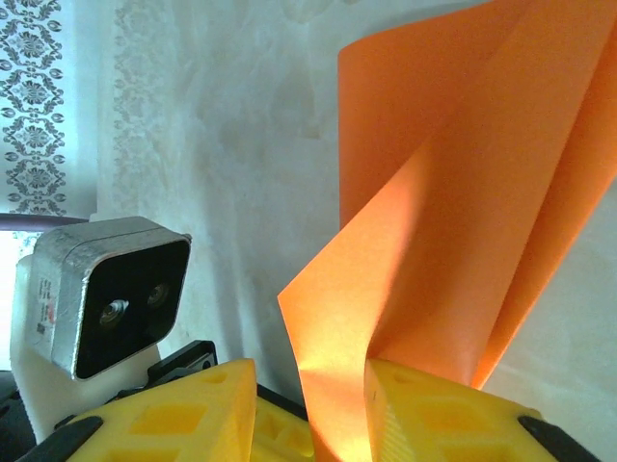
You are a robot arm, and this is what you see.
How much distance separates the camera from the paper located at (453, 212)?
8.2cm.
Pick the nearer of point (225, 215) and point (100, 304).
Point (100, 304).
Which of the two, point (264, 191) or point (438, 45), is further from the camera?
Point (264, 191).
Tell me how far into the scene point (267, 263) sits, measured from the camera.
16.9cm.
